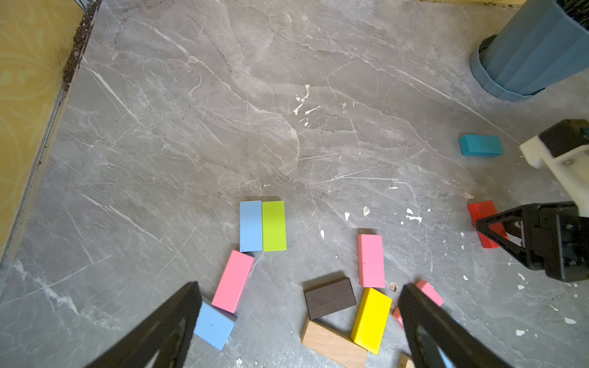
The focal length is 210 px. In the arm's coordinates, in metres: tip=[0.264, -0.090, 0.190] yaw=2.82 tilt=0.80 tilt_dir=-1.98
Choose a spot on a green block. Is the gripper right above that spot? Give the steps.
Green block: at (274, 226)
Going straight down, the gripper lands at: (283, 268)
Offset right in the picture ~ -0.013 m
Offset up in the picture ~ 0.048 m
Picture right, in the arm's axes = (cos(yaw), sin(yaw)) = (cos(2.82), sin(2.82)) = (-0.949, 0.316)
Picture up, in the arm's axes = (-sin(yaw), cos(yaw)) = (-0.316, -0.949)
Move = offset right * picture right + offset up * picture up = -0.013 * (-0.949, 0.316) + 0.048 * (-0.316, -0.949) = (-0.003, -0.050) m
Goal = tip + move = (0.264, -0.090) + (-0.003, -0.050) = (0.261, -0.140) m
Length of the move = sqrt((-0.003)**2 + (-0.050)**2) = 0.050 m
Lined up (within 0.02 m)? 0.050 >= 0.02, so no
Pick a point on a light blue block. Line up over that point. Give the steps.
Light blue block: at (251, 226)
Going straight down, the gripper lands at: (283, 268)
Offset right in the picture ~ -0.044 m
Offset up in the picture ~ 0.049 m
Picture right, in the arm's axes = (cos(yaw), sin(yaw)) = (cos(2.82), sin(2.82)) = (-0.949, 0.316)
Picture up, in the arm's axes = (-sin(yaw), cos(yaw)) = (-0.316, -0.949)
Move = offset right * picture right + offset up * picture up = -0.044 * (-0.949, 0.316) + 0.049 * (-0.316, -0.949) = (0.026, -0.060) m
Goal = tip + move = (0.264, -0.090) + (0.026, -0.060) = (0.290, -0.150) m
Length of the move = sqrt(0.026**2 + (-0.060)**2) = 0.065 m
Lined up before the move (within 0.02 m)? 0.065 >= 0.02, so no
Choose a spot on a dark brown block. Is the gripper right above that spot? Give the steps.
Dark brown block: at (330, 297)
Going straight down, the gripper lands at: (283, 268)
Offset right in the picture ~ 0.058 m
Offset up in the picture ~ -0.030 m
Picture right, in the arm's axes = (cos(yaw), sin(yaw)) = (cos(2.82), sin(2.82)) = (-0.949, 0.316)
Picture up, in the arm's axes = (-sin(yaw), cos(yaw)) = (-0.316, -0.949)
Move = offset right * picture right + offset up * picture up = 0.058 * (-0.949, 0.316) + (-0.030) * (-0.316, -0.949) = (-0.046, 0.047) m
Goal = tip + move = (0.264, -0.090) + (-0.046, 0.047) = (0.218, -0.043) m
Length of the move = sqrt((-0.046)**2 + 0.047**2) = 0.066 m
Lined up (within 0.02 m)? 0.066 >= 0.02, so no
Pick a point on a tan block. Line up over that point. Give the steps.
Tan block: at (331, 344)
Going straight down, the gripper lands at: (283, 268)
Offset right in the picture ~ 0.057 m
Offset up in the picture ~ -0.076 m
Picture right, in the arm's axes = (cos(yaw), sin(yaw)) = (cos(2.82), sin(2.82)) = (-0.949, 0.316)
Picture up, in the arm's axes = (-sin(yaw), cos(yaw)) = (-0.316, -0.949)
Move = offset right * picture right + offset up * picture up = 0.057 * (-0.949, 0.316) + (-0.076) * (-0.316, -0.949) = (-0.030, 0.090) m
Goal = tip + move = (0.264, -0.090) + (-0.030, 0.090) = (0.234, 0.000) m
Length of the move = sqrt((-0.030)**2 + 0.090**2) = 0.095 m
Lined up before the move (within 0.02 m)? 0.095 >= 0.02, so no
